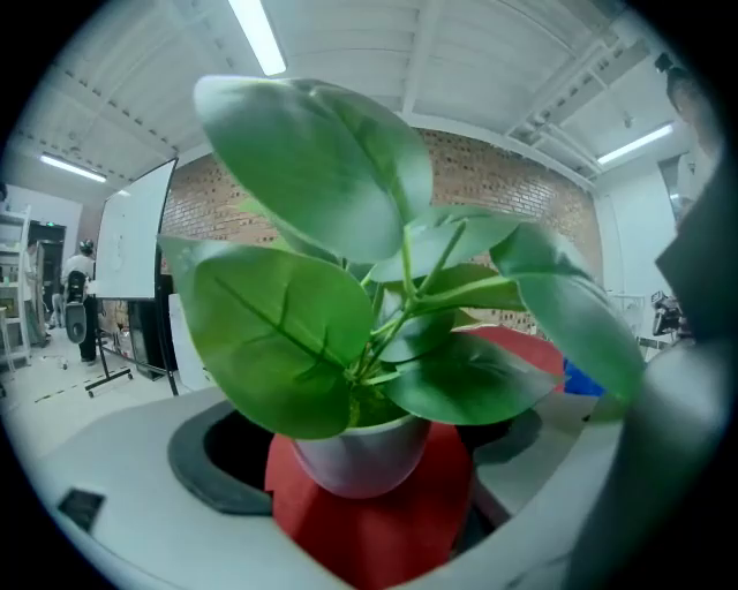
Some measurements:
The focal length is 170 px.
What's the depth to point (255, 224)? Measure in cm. 146.9
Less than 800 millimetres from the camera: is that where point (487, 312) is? No.
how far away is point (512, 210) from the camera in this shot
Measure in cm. 158.7
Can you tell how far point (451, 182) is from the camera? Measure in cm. 153.5
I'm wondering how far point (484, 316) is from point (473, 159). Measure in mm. 1786
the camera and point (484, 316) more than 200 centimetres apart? No.
